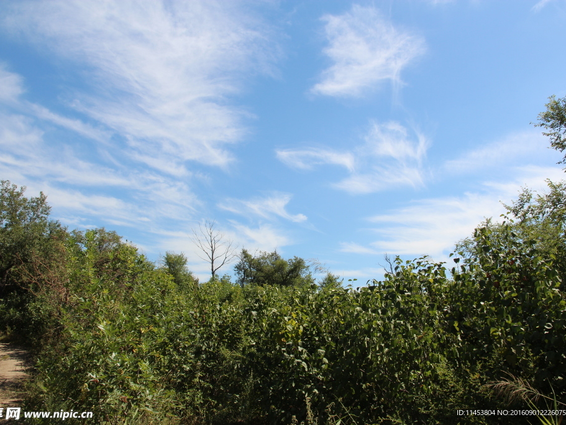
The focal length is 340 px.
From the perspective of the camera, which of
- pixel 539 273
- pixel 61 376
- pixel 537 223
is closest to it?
pixel 539 273

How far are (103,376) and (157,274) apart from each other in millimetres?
3085

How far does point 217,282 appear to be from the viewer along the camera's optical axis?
30.2 feet

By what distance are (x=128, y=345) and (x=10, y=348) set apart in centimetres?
1461

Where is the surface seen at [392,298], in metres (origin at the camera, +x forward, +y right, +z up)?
(3.58, 1.16, -0.91)

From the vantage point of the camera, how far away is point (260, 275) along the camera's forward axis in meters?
37.4

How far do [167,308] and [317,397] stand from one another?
3.16m

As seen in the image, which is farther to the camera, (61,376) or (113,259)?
(113,259)

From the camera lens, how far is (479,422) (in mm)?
3051

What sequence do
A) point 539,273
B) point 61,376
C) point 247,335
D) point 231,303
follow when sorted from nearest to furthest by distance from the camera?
point 539,273
point 61,376
point 247,335
point 231,303

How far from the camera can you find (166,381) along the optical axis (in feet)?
19.0

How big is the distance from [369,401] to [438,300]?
1371 mm

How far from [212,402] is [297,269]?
1299 inches

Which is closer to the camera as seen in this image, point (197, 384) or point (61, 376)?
point (61, 376)

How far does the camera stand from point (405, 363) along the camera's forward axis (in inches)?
137

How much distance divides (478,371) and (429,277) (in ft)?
3.29

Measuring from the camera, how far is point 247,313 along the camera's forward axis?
5.76 metres

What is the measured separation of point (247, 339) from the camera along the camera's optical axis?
5.64m

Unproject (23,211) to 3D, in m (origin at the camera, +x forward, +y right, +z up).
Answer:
(21.08, -16.30, 0.06)

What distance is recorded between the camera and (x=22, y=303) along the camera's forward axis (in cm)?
1811

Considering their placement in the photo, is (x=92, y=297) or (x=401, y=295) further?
(x=92, y=297)

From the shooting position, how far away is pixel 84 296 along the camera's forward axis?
531 centimetres

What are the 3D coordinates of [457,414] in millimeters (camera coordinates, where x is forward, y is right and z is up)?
(3149, 1613, -1870)
